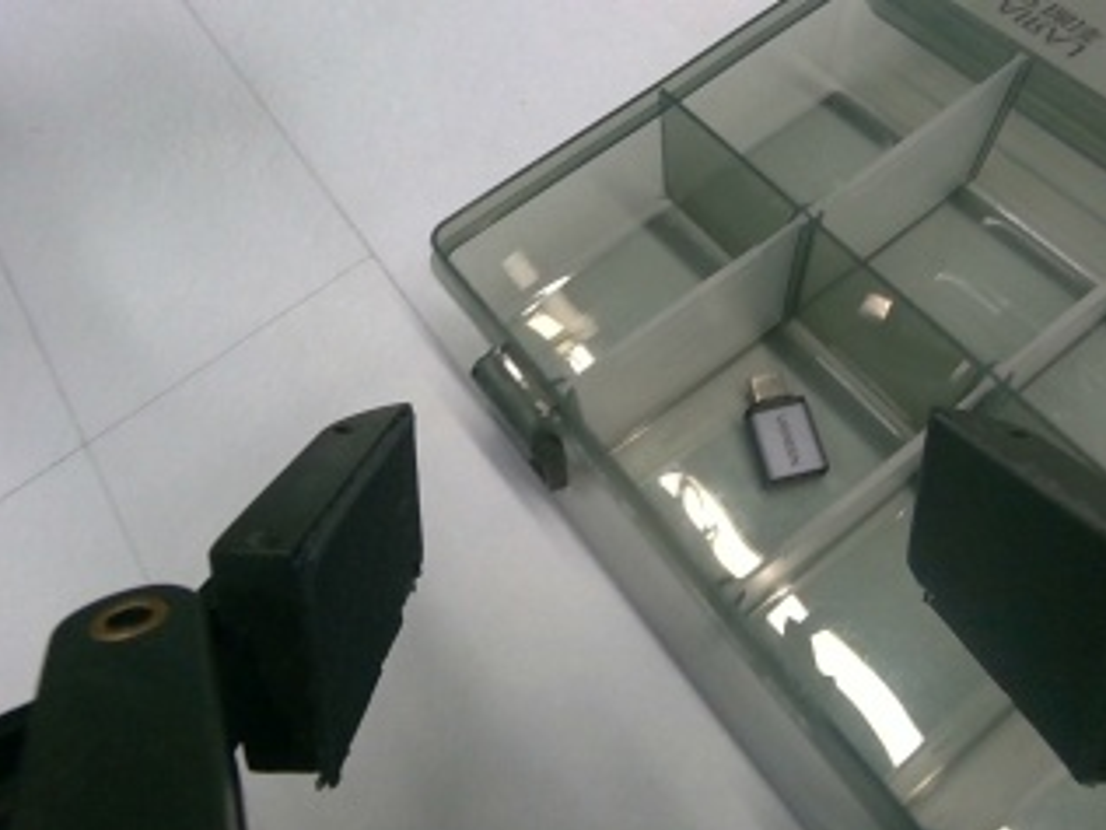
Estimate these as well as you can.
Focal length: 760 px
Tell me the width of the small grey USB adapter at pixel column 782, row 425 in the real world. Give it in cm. 1.5 centimeters, roughly.
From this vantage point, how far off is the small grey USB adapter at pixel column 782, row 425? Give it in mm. I'd say 176 millimeters.
